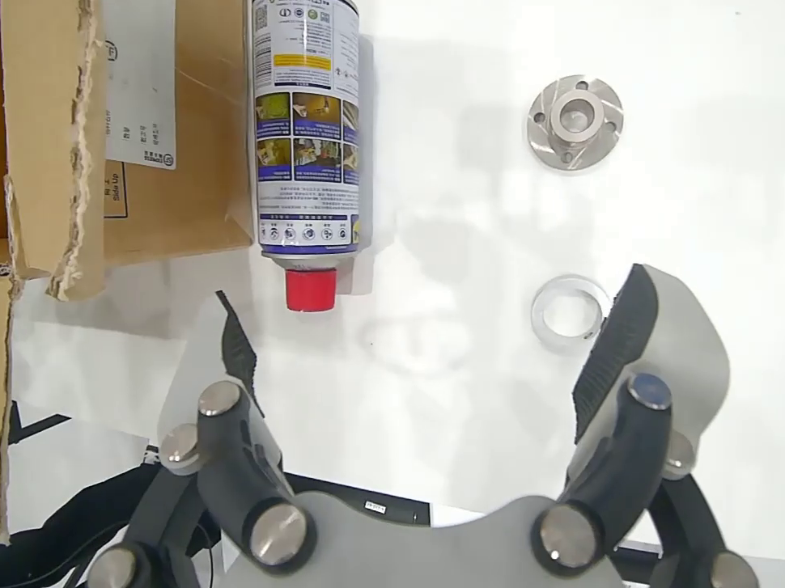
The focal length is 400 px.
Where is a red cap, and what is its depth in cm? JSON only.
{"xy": [308, 291], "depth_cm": 26.1}
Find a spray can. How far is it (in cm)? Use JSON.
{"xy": [305, 24], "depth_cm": 22.0}
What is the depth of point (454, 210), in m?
0.276
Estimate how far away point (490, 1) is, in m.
0.253
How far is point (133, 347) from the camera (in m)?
0.369
